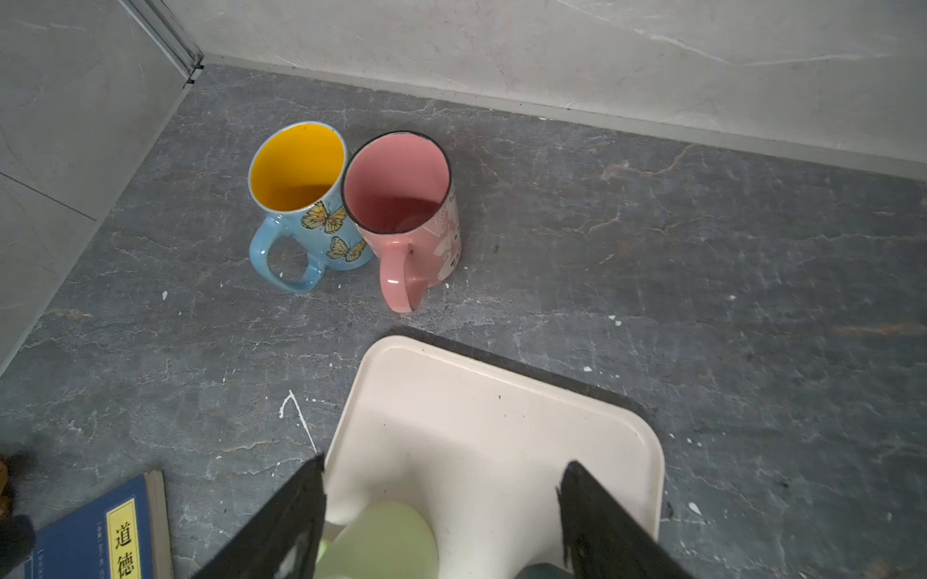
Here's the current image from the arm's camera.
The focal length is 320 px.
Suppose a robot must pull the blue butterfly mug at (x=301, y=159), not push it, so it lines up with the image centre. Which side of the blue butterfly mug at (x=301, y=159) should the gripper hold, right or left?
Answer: right
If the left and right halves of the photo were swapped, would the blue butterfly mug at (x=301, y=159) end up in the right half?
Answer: yes
